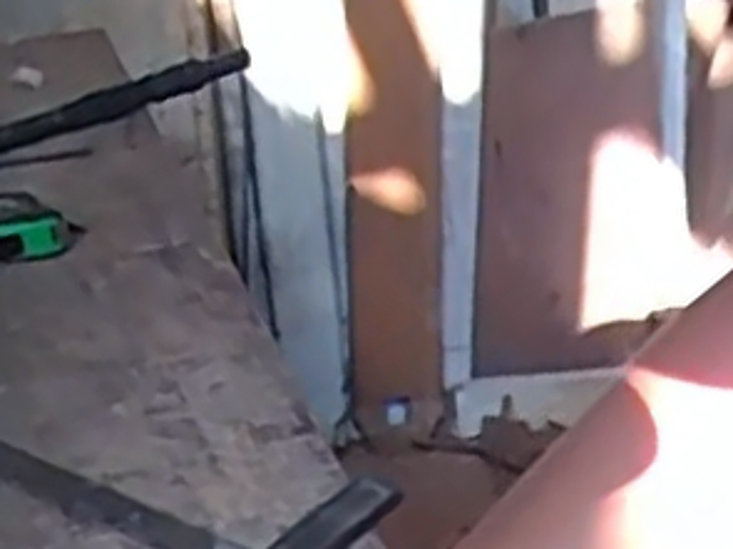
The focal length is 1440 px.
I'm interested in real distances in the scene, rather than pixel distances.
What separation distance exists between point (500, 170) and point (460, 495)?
0.472 m

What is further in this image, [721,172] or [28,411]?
[721,172]

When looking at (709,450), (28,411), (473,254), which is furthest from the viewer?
(473,254)

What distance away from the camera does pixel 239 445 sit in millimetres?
821

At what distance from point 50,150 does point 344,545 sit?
2.011ft

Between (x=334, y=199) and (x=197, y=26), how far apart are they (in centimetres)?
30.9

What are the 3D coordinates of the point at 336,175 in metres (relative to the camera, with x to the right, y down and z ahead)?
(-0.043, -0.137, 2.015)

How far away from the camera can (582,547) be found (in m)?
0.439

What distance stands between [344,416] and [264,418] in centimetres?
121.5

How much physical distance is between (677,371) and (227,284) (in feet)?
1.923

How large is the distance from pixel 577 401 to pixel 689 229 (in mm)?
320

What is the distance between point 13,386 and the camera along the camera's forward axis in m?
0.889

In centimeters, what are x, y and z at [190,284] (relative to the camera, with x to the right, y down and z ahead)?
(-12.3, 0.7, 100.0)

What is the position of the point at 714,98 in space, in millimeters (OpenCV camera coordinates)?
(535, -271, 2324)

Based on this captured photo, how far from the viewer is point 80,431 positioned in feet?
2.778

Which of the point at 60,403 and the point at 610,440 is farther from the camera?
the point at 60,403

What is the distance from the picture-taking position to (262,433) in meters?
0.828

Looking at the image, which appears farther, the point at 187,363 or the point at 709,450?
the point at 187,363

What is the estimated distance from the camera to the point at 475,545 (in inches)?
18.44

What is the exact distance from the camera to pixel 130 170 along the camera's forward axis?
1191 mm

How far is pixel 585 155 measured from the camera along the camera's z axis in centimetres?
215.2

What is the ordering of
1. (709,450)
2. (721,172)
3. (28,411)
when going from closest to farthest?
(709,450) → (28,411) → (721,172)

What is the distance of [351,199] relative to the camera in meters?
2.035
